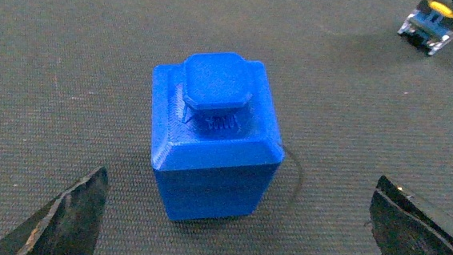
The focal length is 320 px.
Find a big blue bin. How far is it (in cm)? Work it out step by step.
Pixel: (218, 154)
Opposite edges: (152, 139), (278, 130)
Size in pixels = sqrt((278 - 152)^2 + (139 - 130)^2) = 126 px
Physical size: about 4.6 cm
Depth = focal length * physical size / size in pixels = 320 * 4.6 / 126 = 11.7 cm
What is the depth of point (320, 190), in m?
0.185
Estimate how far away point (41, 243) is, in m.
0.071
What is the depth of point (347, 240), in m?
0.171
